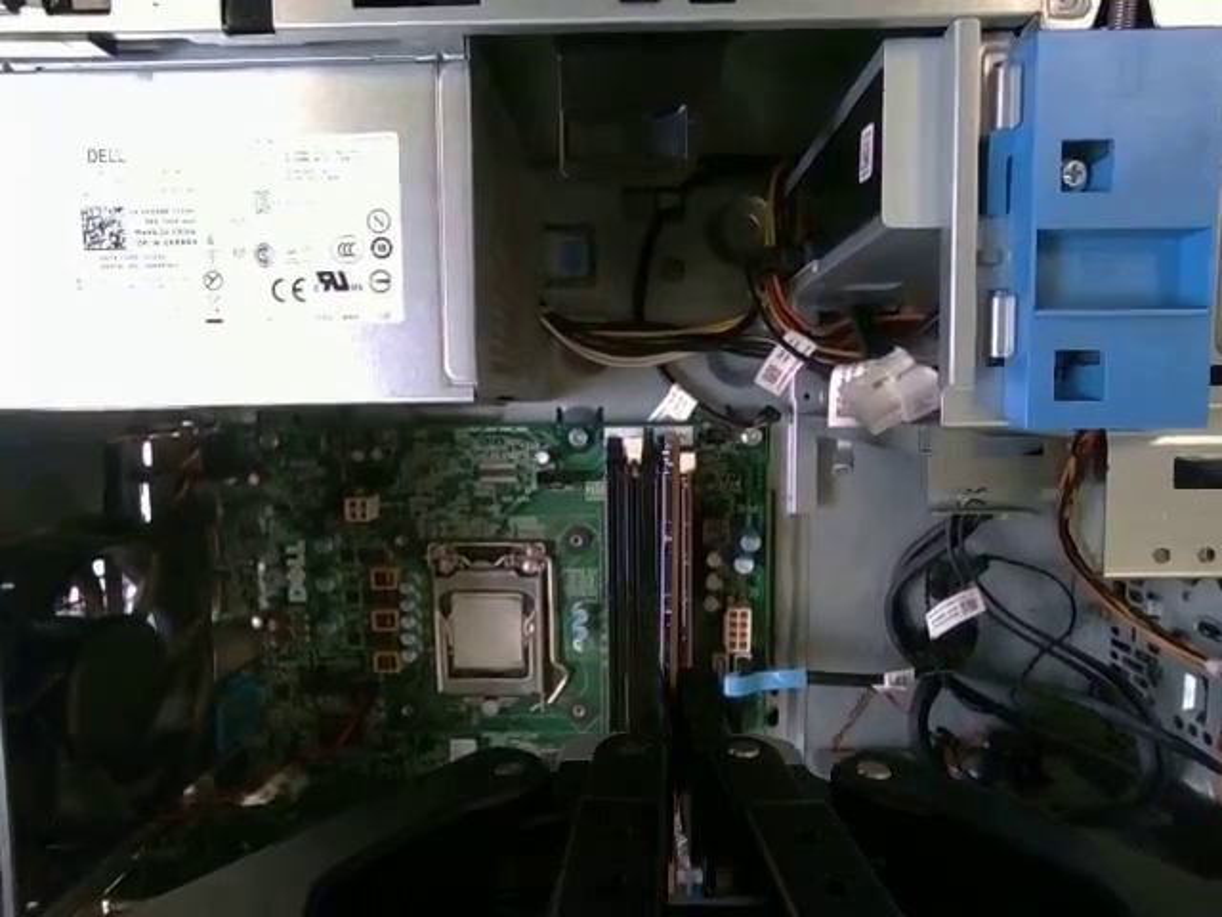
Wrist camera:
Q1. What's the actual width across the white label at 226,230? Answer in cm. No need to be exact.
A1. The white label at 226,230: about 4 centimeters.

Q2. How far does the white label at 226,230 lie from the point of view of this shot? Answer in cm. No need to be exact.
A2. 17 centimeters, roughly.

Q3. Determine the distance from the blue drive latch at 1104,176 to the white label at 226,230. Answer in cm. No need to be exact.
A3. Just about 19 centimeters.

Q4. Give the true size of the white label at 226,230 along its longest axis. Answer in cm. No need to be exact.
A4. Maybe 8 centimeters.

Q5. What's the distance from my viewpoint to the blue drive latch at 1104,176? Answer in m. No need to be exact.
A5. Around 0.16 meters.

